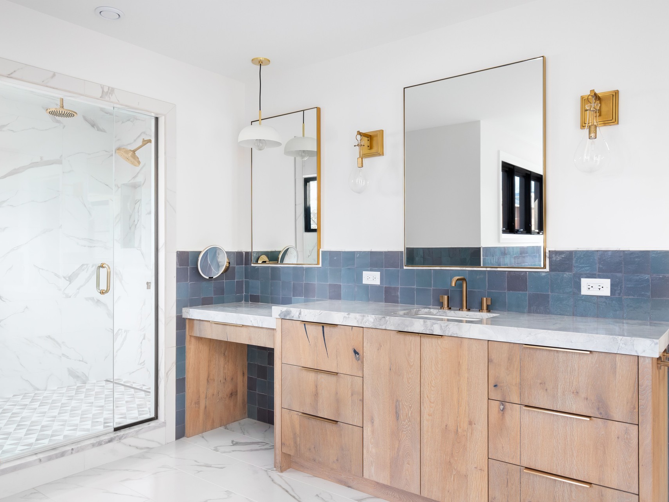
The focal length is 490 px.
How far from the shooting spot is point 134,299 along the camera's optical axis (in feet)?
10.0

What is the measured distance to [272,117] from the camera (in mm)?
3506

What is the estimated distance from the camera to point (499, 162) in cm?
258

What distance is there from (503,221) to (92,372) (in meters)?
2.50

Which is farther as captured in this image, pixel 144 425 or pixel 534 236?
pixel 144 425

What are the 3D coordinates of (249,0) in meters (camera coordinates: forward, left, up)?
(2.47, 0.43, 1.27)

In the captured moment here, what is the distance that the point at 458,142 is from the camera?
2.72 metres

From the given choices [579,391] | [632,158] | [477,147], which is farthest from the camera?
[477,147]

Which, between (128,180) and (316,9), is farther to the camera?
(128,180)

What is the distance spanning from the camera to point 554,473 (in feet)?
6.25

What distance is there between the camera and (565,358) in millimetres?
1884

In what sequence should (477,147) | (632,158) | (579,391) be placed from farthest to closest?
(477,147) > (632,158) > (579,391)

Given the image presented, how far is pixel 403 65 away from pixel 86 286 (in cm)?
229

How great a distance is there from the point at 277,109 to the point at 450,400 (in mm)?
2338

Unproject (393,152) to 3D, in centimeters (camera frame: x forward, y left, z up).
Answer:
(296, -35, 59)

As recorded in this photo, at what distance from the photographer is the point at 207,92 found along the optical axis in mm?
3416

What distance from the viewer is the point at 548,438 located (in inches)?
75.4

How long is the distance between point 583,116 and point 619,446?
1444mm

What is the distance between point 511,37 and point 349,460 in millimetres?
2315

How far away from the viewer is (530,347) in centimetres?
196

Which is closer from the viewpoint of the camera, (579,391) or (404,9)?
(579,391)

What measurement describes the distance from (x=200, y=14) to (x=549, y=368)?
2.41 m

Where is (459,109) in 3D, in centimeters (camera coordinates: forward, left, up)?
(273, -69, 78)
